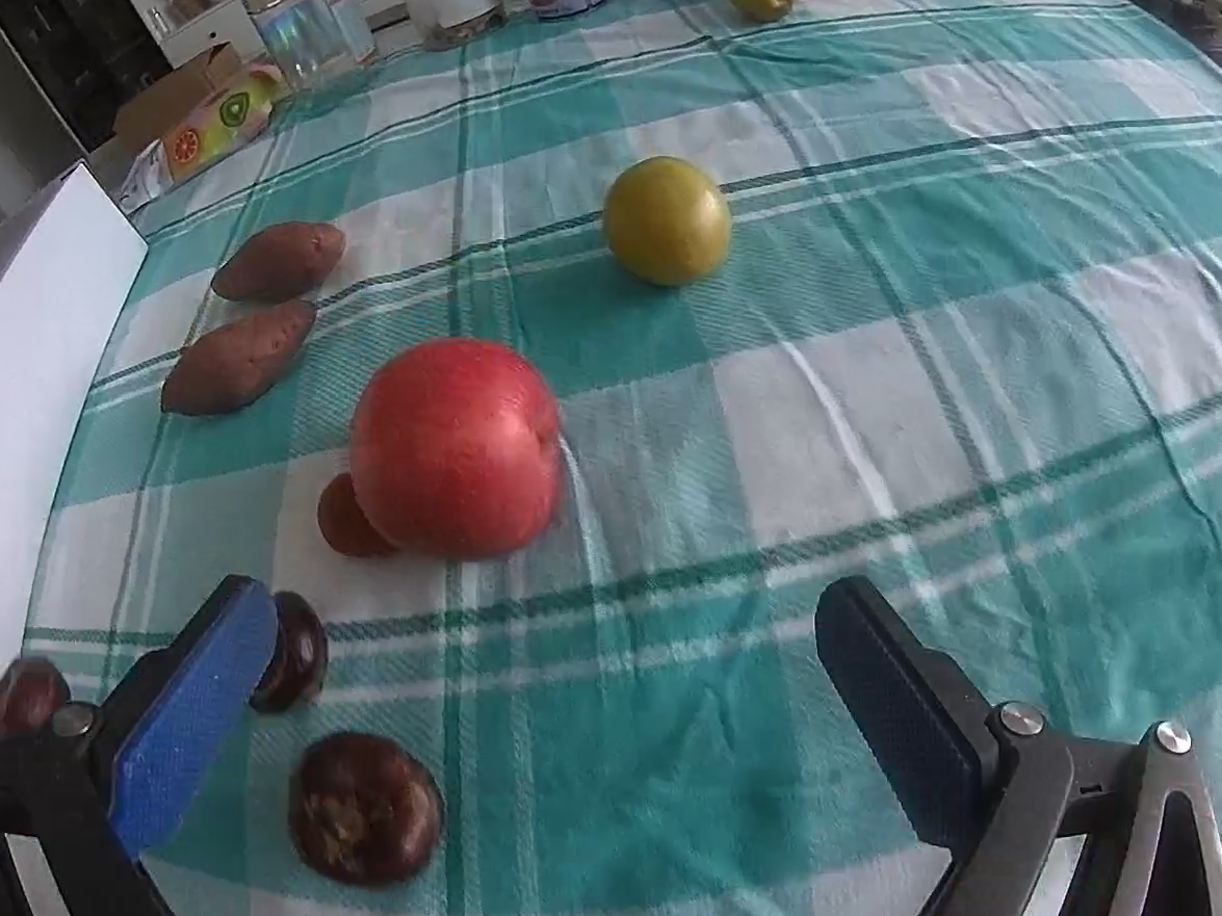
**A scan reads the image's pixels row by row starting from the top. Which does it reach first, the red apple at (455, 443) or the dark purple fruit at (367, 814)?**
the red apple

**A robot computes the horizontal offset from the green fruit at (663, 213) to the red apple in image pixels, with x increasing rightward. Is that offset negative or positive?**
negative

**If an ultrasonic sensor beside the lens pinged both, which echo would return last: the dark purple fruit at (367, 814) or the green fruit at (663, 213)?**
the green fruit

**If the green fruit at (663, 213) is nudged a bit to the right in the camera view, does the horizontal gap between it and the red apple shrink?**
no

